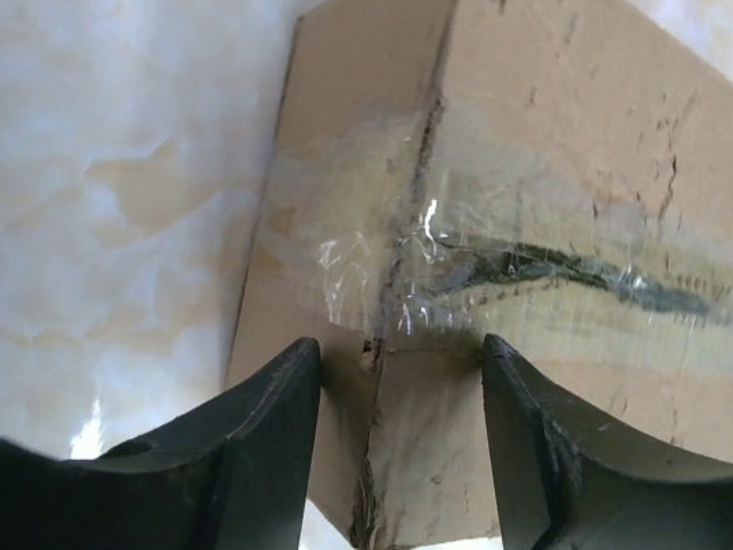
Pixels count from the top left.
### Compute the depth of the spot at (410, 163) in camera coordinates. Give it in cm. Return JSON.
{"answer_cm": 13}

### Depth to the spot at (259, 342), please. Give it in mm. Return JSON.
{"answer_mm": 191}

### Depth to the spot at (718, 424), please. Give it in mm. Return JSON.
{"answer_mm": 225}

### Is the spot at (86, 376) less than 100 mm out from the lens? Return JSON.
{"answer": false}

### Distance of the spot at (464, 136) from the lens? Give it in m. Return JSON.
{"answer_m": 0.13}

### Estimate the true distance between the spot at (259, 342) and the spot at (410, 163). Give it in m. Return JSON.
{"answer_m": 0.09}

